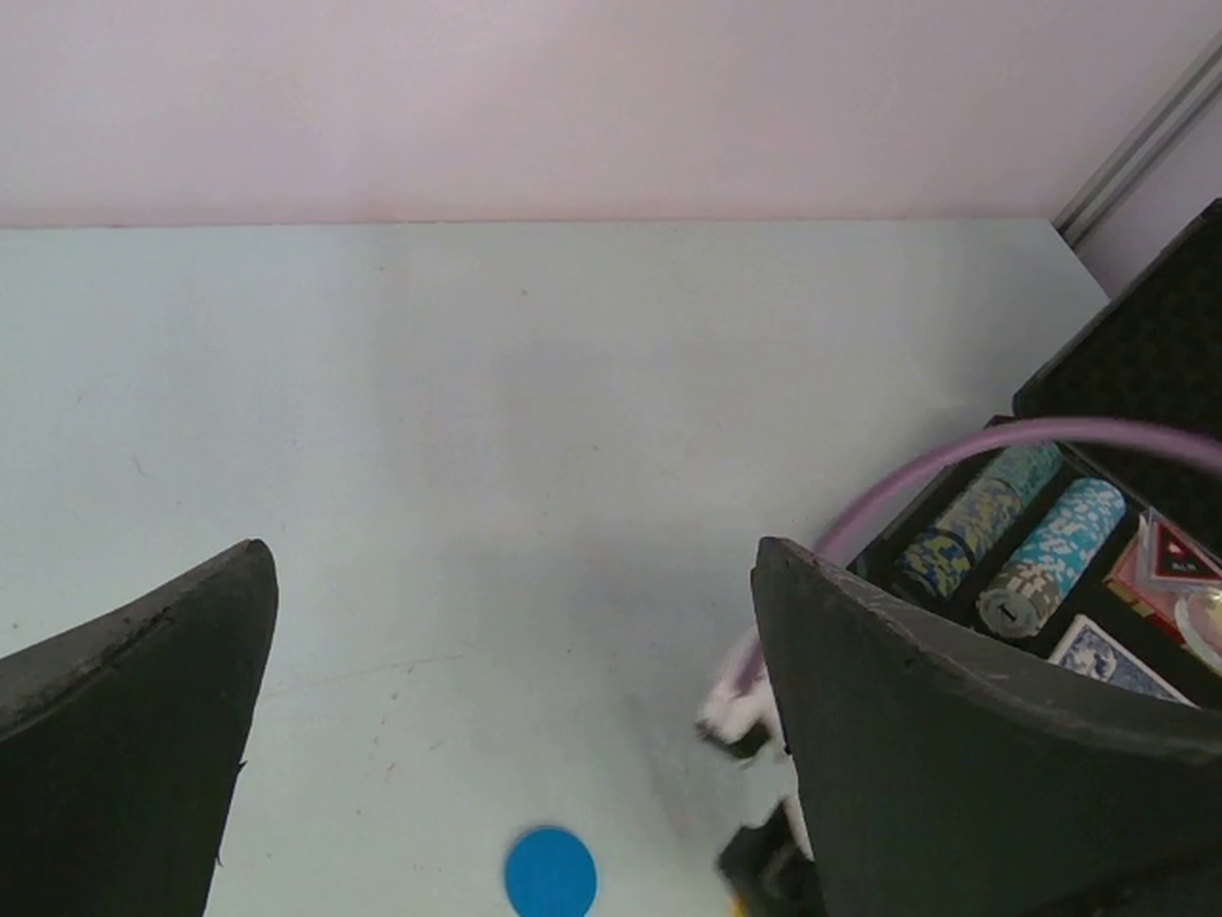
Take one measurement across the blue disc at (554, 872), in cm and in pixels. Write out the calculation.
Real size ≈ 4.9 cm
Endpoints: (505, 872), (594, 872)
Apparent size = 594 − 505 = 89 px
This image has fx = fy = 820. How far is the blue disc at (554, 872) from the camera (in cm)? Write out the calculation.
Distance from the camera = focal length × real size / apparent size = 820 × 4.9 / 89 = 45.1 cm
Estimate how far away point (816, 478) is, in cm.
62.6
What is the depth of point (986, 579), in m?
0.535
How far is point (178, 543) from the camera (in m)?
0.515
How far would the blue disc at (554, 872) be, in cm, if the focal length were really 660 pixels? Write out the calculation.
Distance from the camera = focal length × real size / apparent size = 660 × 4.9 / 89 = 36.3 cm
